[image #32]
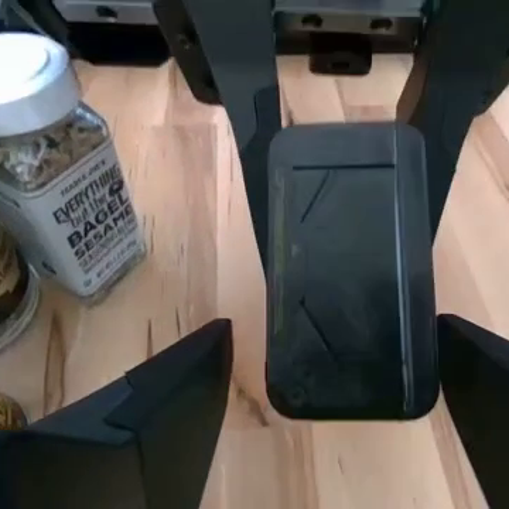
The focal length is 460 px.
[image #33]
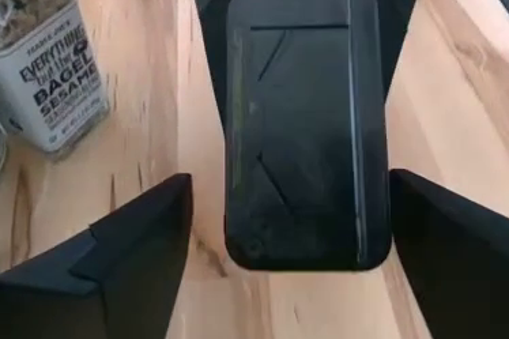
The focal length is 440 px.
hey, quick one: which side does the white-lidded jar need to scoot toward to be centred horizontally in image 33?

Right.

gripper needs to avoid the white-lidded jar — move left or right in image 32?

Right.

